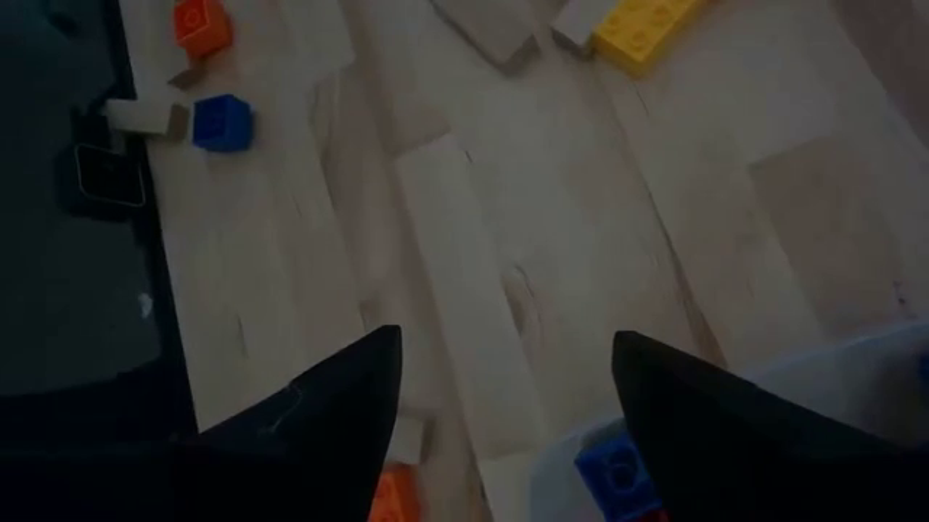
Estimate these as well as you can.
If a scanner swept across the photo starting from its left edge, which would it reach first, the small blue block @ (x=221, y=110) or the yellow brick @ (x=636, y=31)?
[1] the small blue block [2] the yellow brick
1
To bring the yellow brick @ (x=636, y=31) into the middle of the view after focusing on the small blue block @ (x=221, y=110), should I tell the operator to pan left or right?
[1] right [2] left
1
